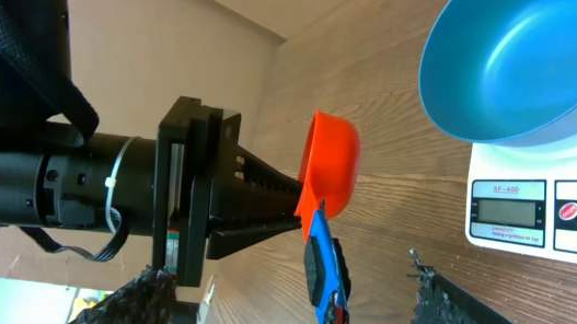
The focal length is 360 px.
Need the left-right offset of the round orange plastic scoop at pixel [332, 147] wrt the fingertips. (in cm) Right by 1.8 cm.
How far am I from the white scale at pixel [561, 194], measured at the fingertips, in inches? Approx. 10.9 in.
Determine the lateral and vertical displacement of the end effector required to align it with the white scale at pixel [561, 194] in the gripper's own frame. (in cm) Right by 20.6 cm, down by 6.9 cm.
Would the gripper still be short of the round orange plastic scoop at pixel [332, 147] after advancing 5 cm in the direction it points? Yes.
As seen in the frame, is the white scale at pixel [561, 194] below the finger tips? No.
